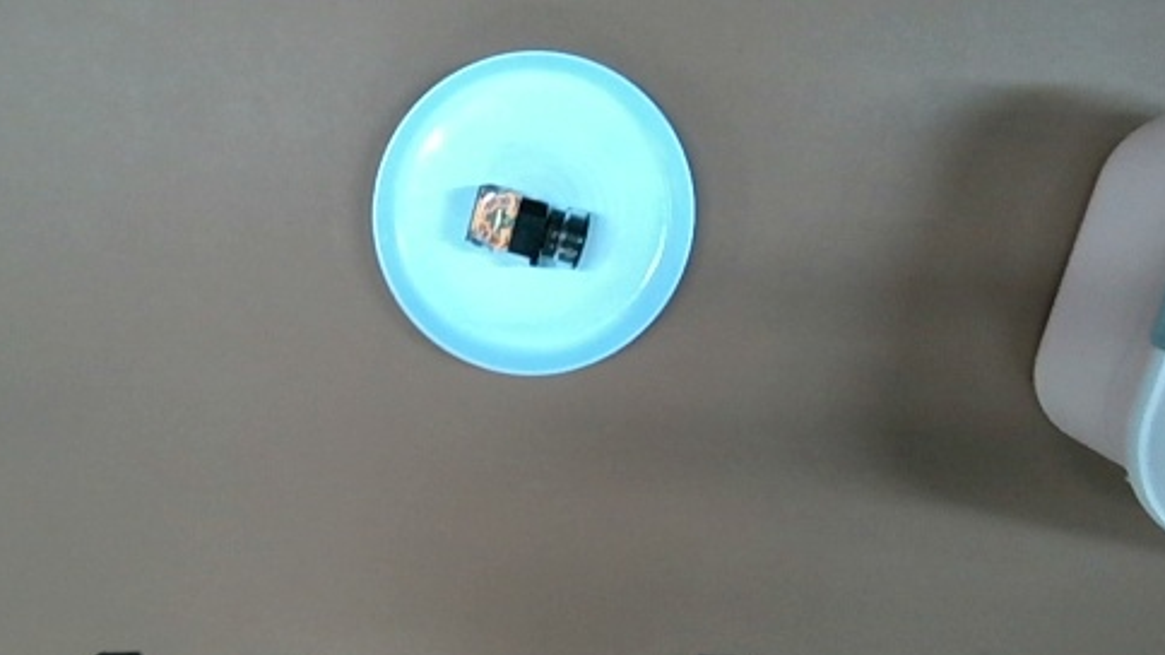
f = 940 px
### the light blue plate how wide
The breadth of the light blue plate is about 18.6 centimetres.

